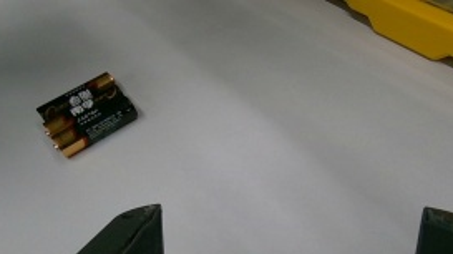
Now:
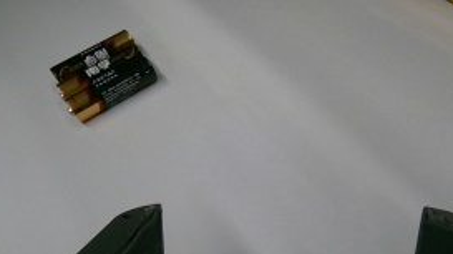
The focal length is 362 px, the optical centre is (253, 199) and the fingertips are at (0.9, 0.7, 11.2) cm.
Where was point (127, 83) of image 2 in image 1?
[109, 121]
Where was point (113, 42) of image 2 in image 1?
[96, 83]
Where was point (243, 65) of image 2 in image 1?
[217, 102]
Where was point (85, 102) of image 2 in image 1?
[71, 138]
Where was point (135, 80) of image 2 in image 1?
[117, 118]
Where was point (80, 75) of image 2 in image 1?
[65, 114]
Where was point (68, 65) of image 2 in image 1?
[54, 105]
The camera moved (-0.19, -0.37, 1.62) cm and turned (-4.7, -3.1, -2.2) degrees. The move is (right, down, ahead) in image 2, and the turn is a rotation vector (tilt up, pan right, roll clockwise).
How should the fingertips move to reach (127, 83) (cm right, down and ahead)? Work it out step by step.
In image 1: (109, 121)
Lens distortion: small
Without the rotation = (109, 121) rotated by (4.7, 3.1, 2.2) degrees = (132, 86)
Parallax in x = 132 - 127 = 5 px, too small to triangulate
Depth by eye ≈ 19.9 cm
Right of the camera = (x - centre x) * depth / focal length = (127 - 253) * 19.9 / 362 = -6.9 cm
Down from the camera = (y - centre y) * depth / focal length = (83 - 199) * 19.9 / 362 = -6.4 cm
Offset = (right, down, depth) - fingertips = (-6.9, -6.4, 19.9) - (0.9, 0.7, 11.2) = (-7.8, -7.1, 8.7) cm
Would the fingertips close on that exact spot? no
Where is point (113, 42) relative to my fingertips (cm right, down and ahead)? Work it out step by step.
In image 1: (96, 83)
Lens distortion: small
Without the rotation = (96, 83) rotated by (4.7, 3.1, 2.2) degrees = (119, 47)
Parallax in x = 119 - 113 = 6 px, too small to triangulate
Depth by eye ≈ 20.9 cm
Right of the camera = (x - centre x) * depth / focal length = (113 - 253) * 20.9 / 362 = -8.1 cm
Down from the camera = (y - centre y) * depth / focal length = (42 - 199) * 20.9 / 362 = -9.1 cm
Offset = (right, down, depth) - fingertips = (-8.1, -9.1, 20.9) - (0.9, 0.7, 11.2) = (-9.0, -9.8, 9.7) cm
Would the fingertips close on that exact spot? no
